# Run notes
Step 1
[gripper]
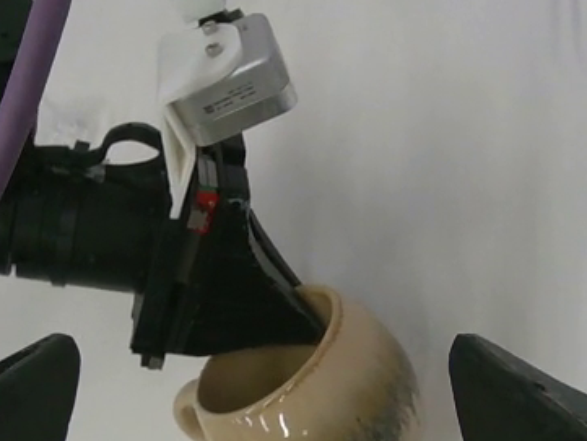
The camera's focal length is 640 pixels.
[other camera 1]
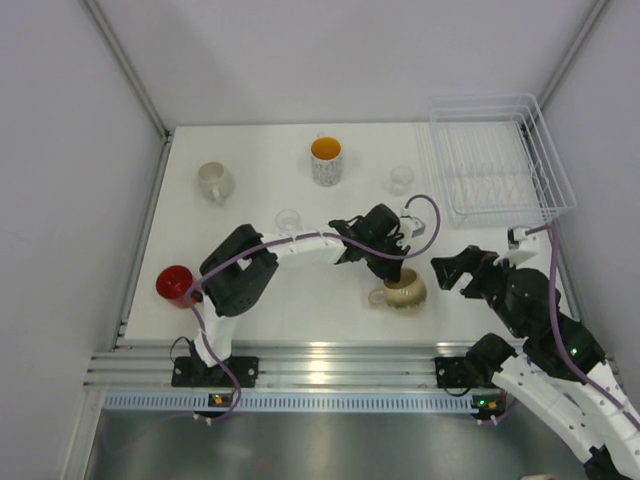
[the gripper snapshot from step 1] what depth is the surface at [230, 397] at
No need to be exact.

0.30 m

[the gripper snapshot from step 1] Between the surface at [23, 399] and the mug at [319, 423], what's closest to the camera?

the surface at [23, 399]

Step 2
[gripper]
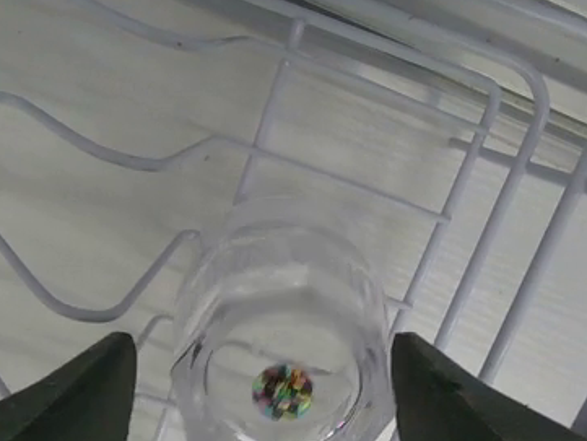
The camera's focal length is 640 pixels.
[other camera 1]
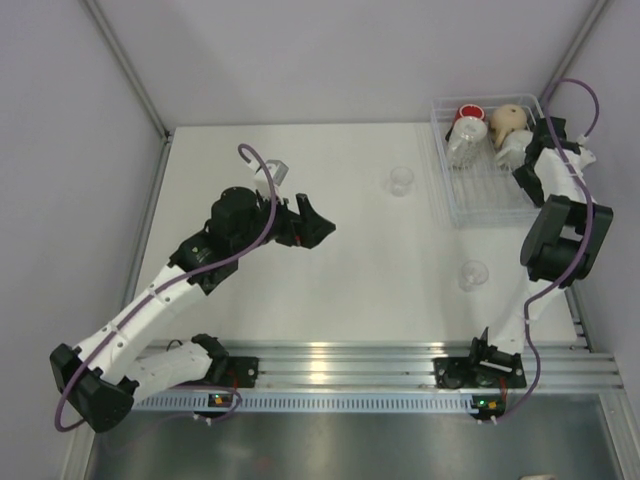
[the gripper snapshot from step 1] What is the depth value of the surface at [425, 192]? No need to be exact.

0.38 m

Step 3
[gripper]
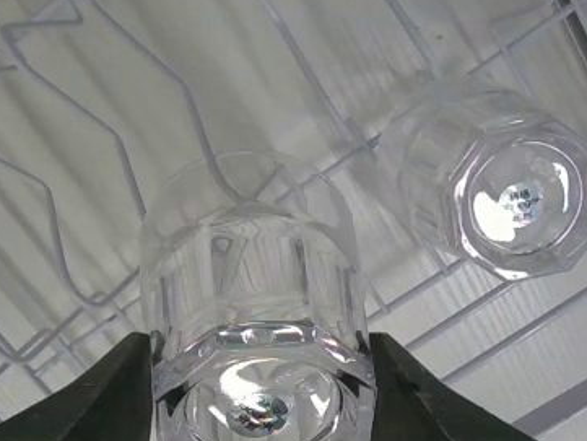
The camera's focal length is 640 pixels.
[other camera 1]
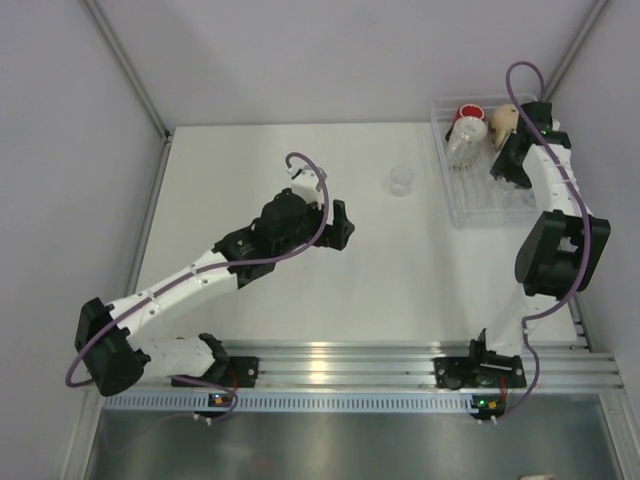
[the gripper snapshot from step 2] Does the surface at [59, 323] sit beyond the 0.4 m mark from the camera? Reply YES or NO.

NO

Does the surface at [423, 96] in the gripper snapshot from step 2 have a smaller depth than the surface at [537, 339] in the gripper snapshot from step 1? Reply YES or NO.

YES

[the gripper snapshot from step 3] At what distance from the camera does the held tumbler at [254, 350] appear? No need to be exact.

0.12 m

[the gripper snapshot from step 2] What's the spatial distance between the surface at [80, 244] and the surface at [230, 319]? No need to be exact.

0.12 m

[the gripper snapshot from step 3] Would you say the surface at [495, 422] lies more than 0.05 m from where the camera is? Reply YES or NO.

YES

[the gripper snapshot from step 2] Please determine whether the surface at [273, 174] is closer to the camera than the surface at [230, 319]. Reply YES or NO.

NO

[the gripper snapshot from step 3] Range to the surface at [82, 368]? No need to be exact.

0.29 m

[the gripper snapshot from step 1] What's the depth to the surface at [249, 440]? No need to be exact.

0.26 m

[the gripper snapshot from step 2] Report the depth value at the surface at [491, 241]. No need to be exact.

0.22 m

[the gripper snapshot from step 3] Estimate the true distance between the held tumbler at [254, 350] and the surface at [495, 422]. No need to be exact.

0.05 m

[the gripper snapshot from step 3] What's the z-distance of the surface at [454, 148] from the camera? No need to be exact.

0.19 m

